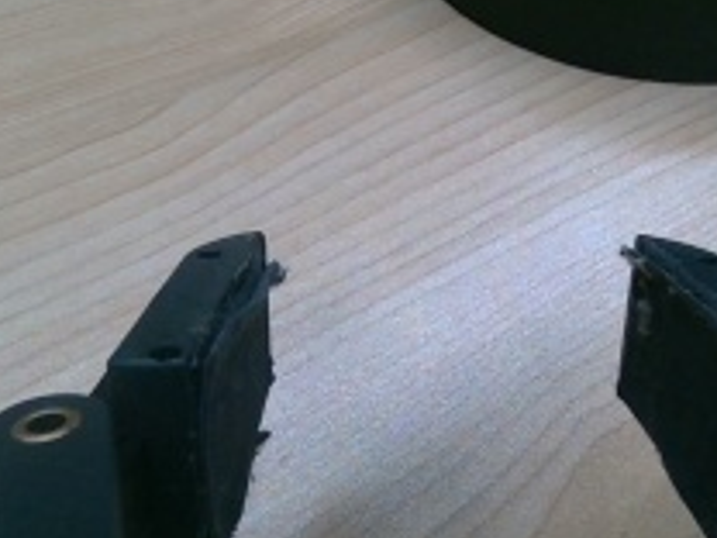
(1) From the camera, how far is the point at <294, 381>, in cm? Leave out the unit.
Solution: 14
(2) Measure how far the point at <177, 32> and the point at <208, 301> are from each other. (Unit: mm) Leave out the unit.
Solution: 137
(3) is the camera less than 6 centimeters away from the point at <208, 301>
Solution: No.
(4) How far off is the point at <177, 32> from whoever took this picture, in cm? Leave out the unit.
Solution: 20
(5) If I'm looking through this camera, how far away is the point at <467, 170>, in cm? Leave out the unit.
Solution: 17
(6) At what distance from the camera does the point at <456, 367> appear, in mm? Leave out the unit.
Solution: 140
